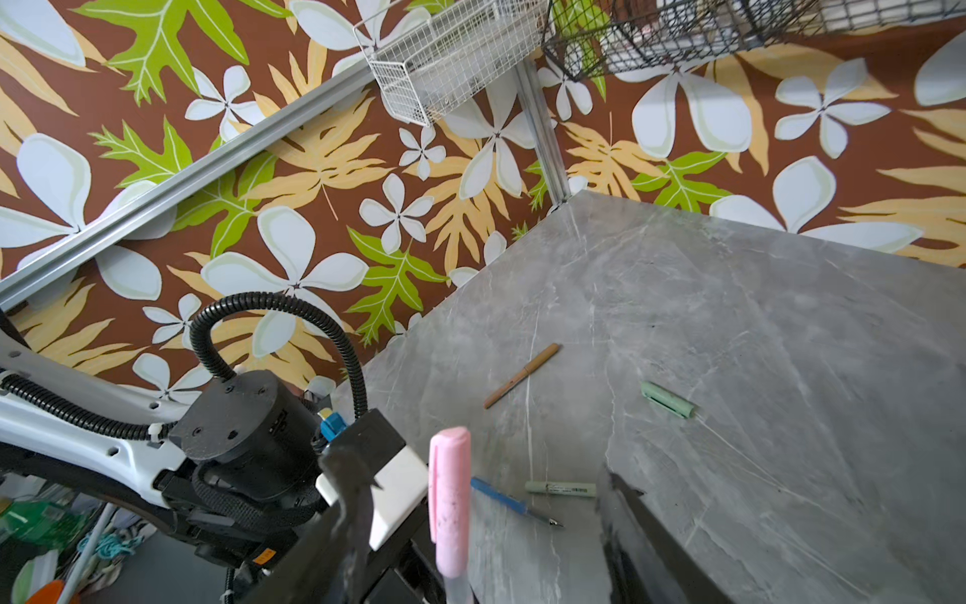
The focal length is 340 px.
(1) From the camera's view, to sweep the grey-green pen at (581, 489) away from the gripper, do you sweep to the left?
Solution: No
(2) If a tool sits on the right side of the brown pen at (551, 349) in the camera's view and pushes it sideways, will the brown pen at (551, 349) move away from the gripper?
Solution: No
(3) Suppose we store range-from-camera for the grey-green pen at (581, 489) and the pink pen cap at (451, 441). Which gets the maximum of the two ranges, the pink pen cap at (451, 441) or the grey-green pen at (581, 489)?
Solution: The grey-green pen
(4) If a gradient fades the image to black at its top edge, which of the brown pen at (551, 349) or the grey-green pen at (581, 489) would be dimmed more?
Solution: The brown pen
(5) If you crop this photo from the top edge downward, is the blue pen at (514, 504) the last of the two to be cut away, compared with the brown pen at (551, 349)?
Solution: Yes
